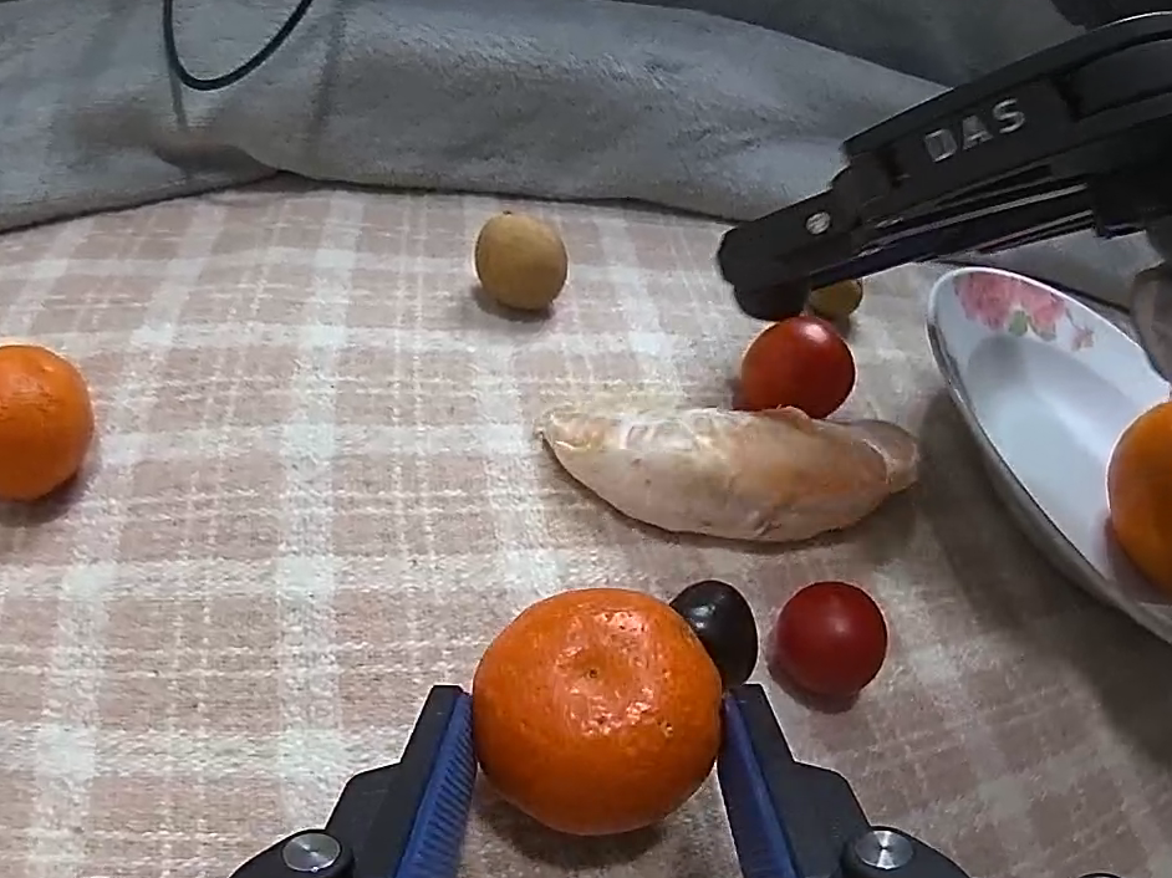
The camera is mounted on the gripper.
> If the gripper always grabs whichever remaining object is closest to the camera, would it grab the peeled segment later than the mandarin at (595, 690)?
Yes
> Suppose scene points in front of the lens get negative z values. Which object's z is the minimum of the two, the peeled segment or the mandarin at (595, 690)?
The peeled segment
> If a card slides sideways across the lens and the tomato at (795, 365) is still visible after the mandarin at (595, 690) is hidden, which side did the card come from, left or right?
Left
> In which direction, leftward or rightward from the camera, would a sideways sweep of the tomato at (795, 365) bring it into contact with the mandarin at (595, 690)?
Leftward
